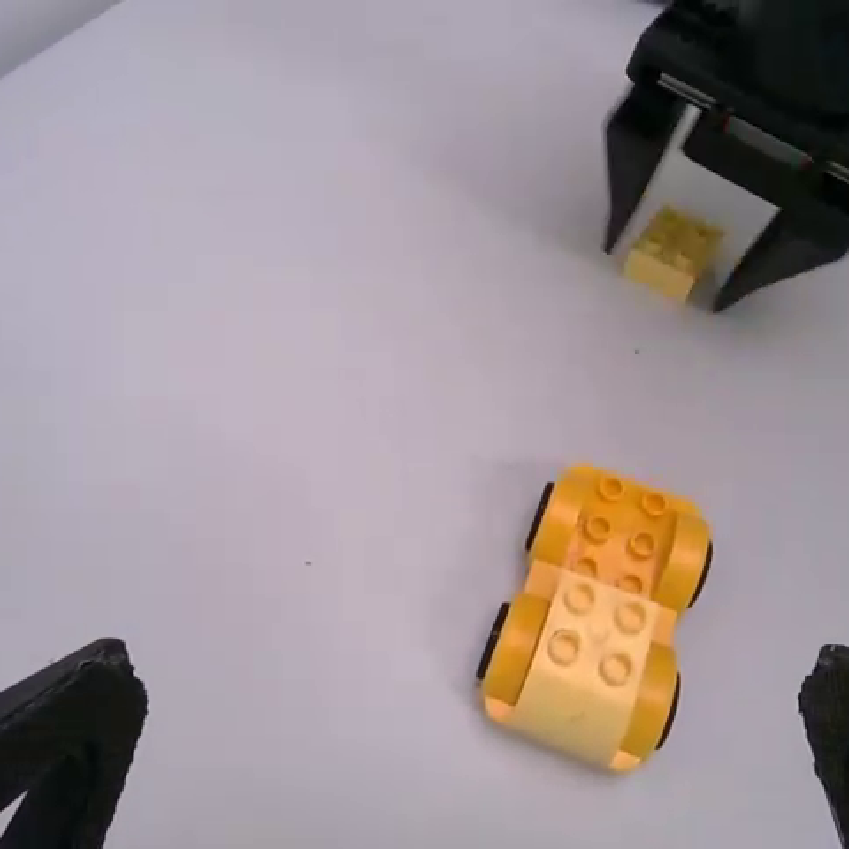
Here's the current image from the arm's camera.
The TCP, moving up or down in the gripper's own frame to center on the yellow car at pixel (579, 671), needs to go 7.7 cm down.
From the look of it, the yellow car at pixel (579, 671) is 19.9 cm from the camera.
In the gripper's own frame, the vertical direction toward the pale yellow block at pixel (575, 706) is down.
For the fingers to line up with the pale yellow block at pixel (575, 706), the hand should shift 3.1 cm to the right.
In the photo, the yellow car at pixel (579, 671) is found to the right of the gripper.
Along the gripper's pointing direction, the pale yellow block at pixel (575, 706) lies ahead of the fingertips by 7.2 cm.
